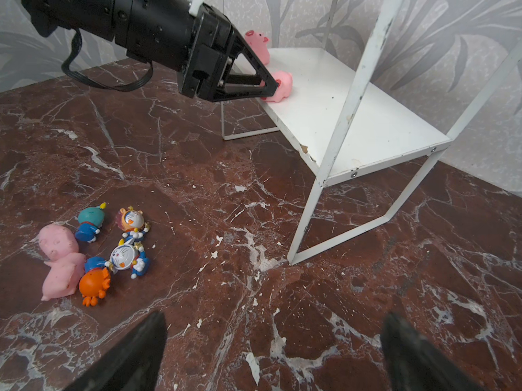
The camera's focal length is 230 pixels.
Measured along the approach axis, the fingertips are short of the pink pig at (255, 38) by 32 centimeters.
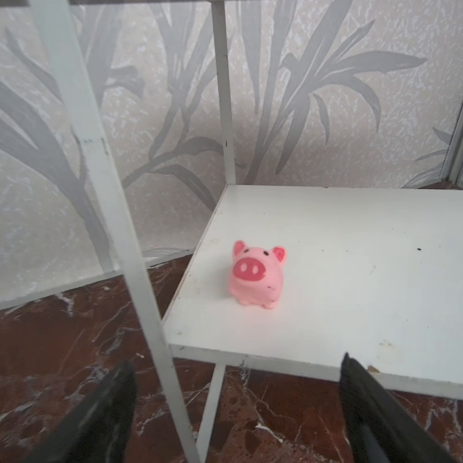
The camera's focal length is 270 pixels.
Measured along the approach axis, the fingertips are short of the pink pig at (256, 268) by 5 centimeters.
